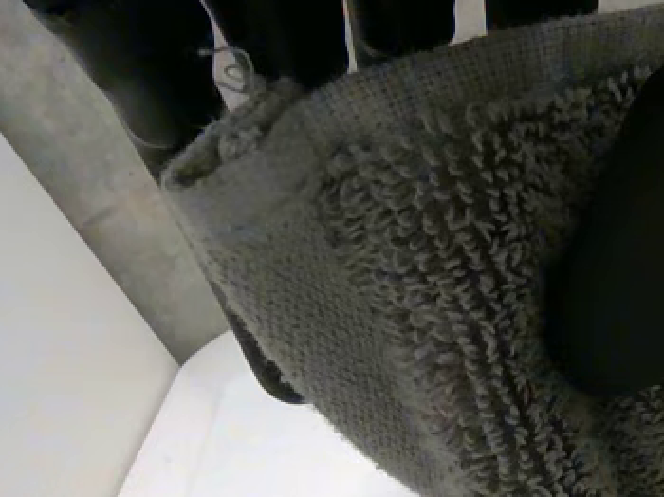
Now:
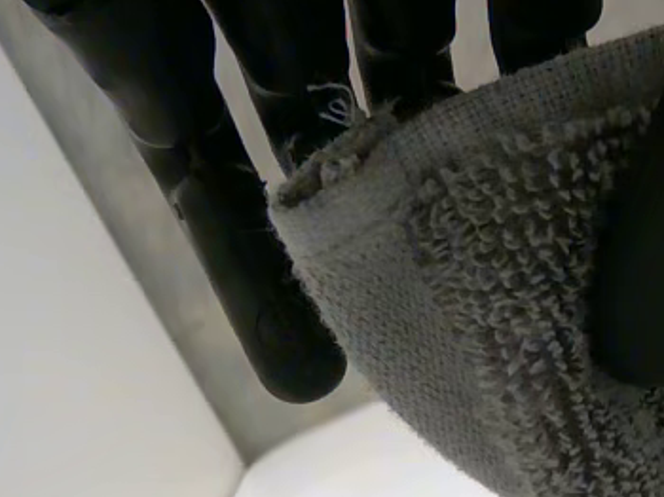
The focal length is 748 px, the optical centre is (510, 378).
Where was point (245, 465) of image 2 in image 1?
[177, 363]
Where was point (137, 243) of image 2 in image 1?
[22, 124]
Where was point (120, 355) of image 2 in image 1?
[16, 247]
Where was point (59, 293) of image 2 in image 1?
out of view
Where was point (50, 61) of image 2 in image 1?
out of view
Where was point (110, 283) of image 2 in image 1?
out of view
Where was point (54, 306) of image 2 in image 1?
out of view
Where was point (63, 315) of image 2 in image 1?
out of view
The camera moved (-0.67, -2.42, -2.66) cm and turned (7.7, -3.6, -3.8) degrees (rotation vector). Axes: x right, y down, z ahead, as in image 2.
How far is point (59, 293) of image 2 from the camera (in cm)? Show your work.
In image 1: out of view, so can't triangulate
Depth by eye ≈ 52.5 cm
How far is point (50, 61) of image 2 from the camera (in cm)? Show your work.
In image 1: out of view, so can't triangulate
Depth by eye ≈ 61.2 cm
